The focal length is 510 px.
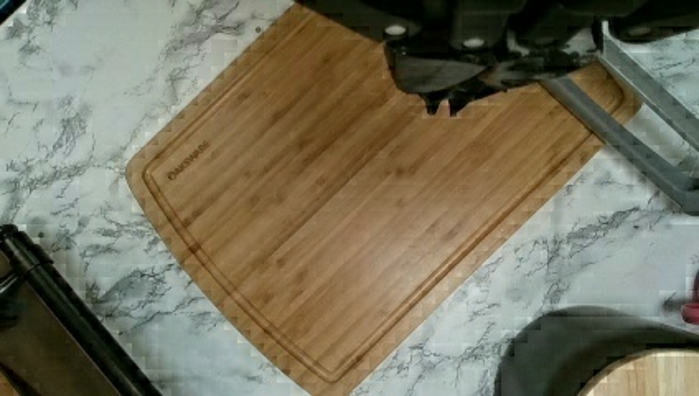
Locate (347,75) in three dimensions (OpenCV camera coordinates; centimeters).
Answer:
(-1.0, -11.0, 47.4)

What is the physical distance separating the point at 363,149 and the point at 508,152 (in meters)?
0.131

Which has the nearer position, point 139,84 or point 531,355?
point 531,355

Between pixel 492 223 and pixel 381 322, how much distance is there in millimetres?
132

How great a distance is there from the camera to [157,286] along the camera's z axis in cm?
46.7

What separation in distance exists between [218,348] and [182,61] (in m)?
0.270

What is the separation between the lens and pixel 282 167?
0.468m

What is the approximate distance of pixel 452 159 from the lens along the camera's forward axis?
0.461 metres

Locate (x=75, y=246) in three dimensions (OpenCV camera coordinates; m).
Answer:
(-0.263, 0.050, 0.476)

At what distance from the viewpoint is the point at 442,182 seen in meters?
0.460

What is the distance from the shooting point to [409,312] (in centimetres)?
45.3

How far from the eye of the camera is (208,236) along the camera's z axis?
1.533ft

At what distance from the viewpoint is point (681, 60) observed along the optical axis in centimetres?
47.5

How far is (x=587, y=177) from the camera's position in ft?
1.539

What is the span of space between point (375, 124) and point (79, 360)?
315 mm

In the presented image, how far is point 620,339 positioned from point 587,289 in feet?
0.413

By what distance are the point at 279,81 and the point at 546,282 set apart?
307 millimetres

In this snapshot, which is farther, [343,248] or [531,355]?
[343,248]

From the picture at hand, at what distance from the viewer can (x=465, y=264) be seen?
45.3cm

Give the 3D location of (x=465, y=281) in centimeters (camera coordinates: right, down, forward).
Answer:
(10.0, 8.1, 46.8)

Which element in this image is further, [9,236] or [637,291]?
[637,291]
